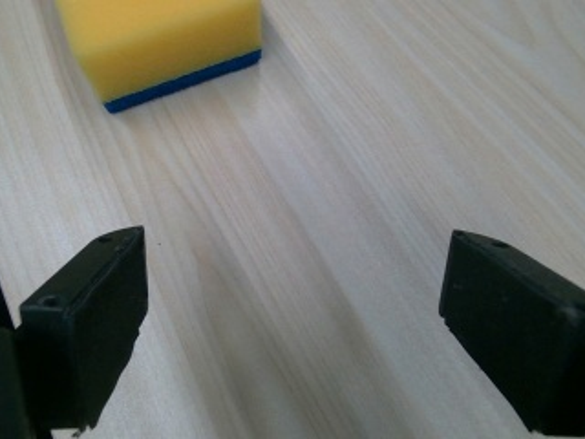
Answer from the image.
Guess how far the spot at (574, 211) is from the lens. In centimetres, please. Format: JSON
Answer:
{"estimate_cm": 16}
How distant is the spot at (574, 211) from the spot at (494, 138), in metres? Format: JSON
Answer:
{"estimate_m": 0.04}
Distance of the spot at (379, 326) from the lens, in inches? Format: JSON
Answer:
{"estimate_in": 6}
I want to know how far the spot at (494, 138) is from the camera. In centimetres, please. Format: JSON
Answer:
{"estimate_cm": 17}
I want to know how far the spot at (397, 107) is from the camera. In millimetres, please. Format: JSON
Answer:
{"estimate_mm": 170}
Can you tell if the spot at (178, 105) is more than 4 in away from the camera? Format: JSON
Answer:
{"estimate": true}
